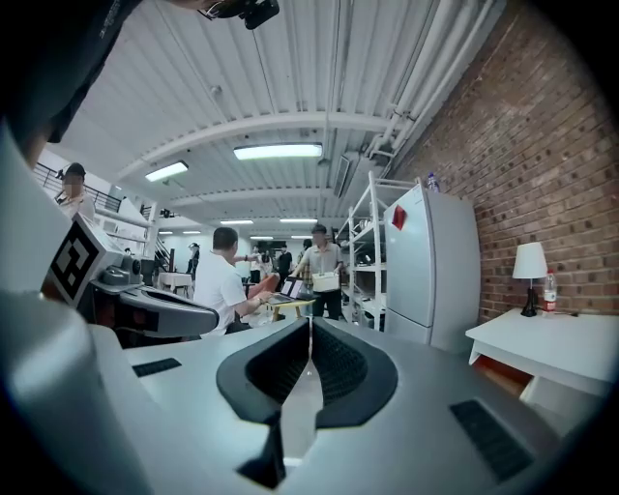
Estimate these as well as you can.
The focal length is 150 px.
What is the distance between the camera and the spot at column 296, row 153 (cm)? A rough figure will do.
169
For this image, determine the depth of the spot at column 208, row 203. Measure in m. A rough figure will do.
3.52
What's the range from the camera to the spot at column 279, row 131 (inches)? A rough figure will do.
66
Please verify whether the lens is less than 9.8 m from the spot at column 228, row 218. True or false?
true
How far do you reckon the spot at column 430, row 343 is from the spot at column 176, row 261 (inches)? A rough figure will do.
243
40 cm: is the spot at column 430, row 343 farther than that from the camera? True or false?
true
